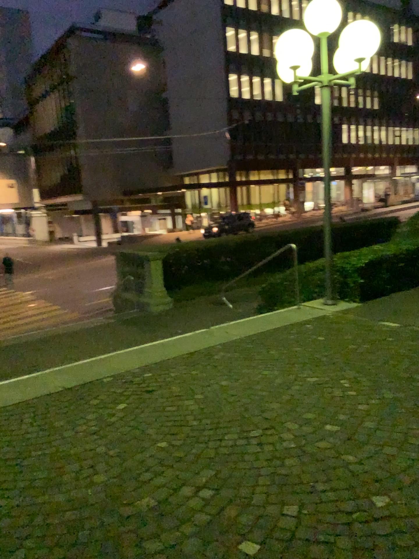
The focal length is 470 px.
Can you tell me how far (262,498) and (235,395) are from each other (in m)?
1.42

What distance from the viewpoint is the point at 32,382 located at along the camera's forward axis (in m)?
4.59

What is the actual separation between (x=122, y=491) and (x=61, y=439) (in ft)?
2.98

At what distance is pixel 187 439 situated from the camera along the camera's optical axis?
3.23 metres

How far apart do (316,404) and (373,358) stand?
1217 millimetres

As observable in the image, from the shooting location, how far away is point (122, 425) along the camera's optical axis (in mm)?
3514

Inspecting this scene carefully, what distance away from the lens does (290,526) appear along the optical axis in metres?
2.30

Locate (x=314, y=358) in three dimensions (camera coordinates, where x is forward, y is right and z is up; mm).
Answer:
(4727, 1073, -860)

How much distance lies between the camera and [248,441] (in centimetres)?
315

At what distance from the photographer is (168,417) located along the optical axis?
360 centimetres

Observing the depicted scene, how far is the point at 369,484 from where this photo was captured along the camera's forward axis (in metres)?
2.58

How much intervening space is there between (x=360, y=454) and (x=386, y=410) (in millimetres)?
687

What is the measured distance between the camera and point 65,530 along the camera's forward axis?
7.76 ft

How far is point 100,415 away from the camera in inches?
147

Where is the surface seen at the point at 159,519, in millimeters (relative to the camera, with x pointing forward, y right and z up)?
(2400, -254, -1269)

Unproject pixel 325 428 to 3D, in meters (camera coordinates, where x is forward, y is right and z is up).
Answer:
(3.25, 0.81, -1.08)
